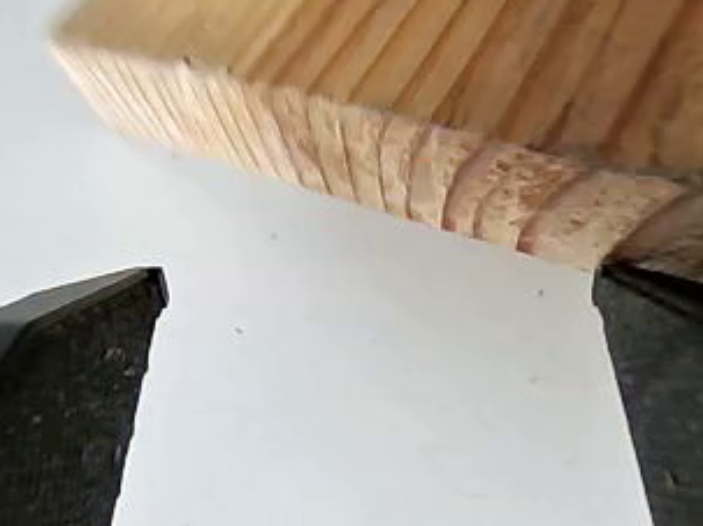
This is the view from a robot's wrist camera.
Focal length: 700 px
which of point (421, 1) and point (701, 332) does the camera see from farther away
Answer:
Point (421, 1)
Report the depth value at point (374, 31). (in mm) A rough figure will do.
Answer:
103 mm
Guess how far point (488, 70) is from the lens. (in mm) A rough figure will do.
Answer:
92 mm
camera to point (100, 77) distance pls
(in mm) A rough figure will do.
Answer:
129 mm
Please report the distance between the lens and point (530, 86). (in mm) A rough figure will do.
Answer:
88 mm
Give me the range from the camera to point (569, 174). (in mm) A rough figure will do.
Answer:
86 mm
